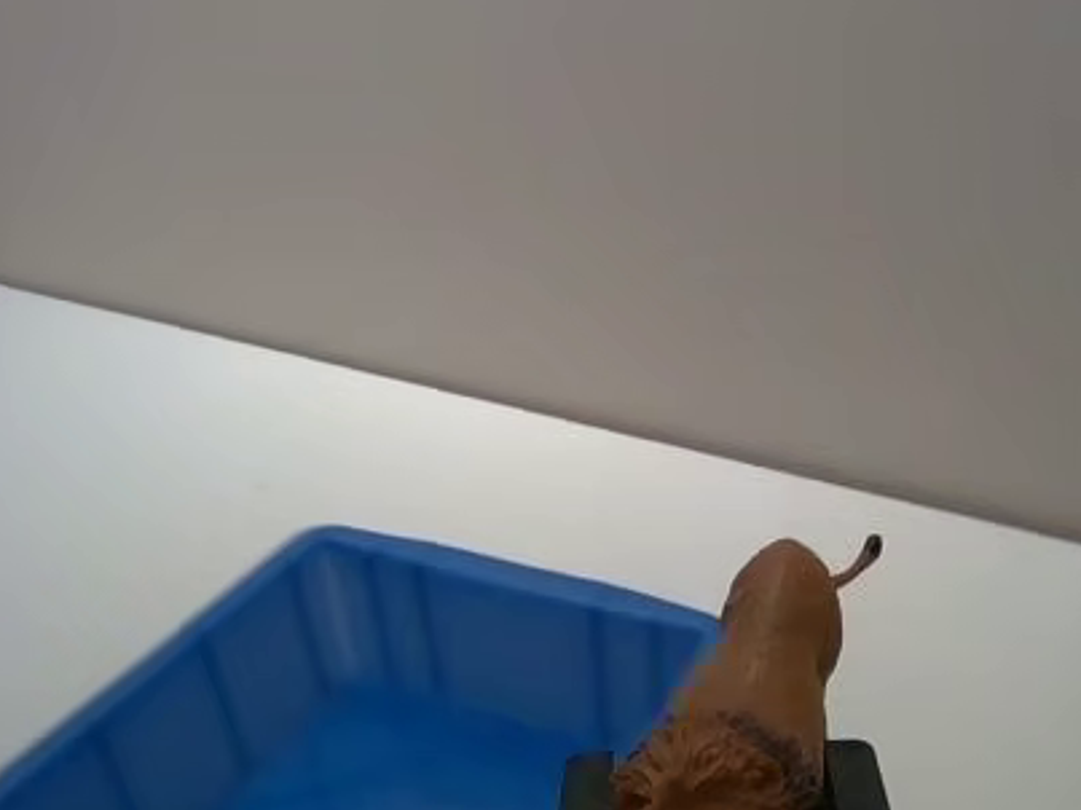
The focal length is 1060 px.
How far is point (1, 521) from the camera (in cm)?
54.6
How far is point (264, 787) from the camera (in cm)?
38.7
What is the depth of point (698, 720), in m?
0.158
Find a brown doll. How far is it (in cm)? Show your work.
Location: (763, 677)
Opposite edges: (652, 729), (823, 764)
Apparent size = sqrt((823 - 652)^2 + (764 - 729)^2) = 175 px
Real size: about 2.6 cm
Depth = focal length * real size / apparent size = 1060 * 2.6 / 175 = 15.7 cm
